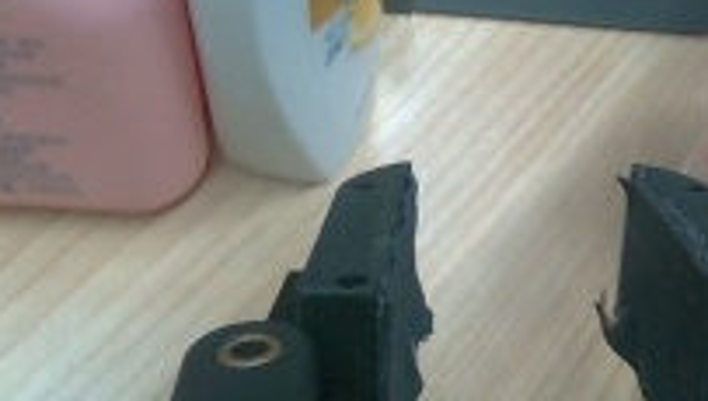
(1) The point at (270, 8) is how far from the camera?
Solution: 126 mm
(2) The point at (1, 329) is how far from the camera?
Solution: 164 mm
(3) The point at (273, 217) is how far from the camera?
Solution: 179 mm
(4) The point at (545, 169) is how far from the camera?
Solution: 188 mm
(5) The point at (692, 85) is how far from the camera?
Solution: 204 mm
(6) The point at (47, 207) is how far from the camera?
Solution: 180 mm
